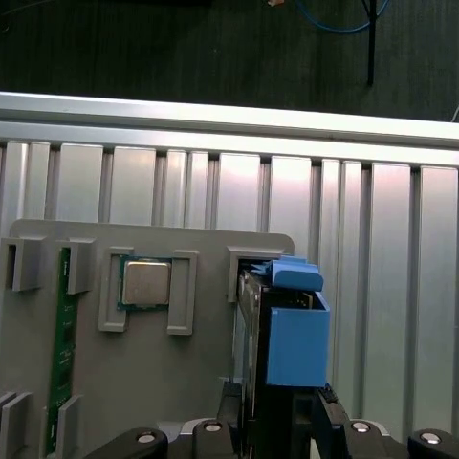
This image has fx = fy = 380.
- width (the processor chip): 1.3 inches
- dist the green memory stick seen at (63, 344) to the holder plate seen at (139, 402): 2.6 inches
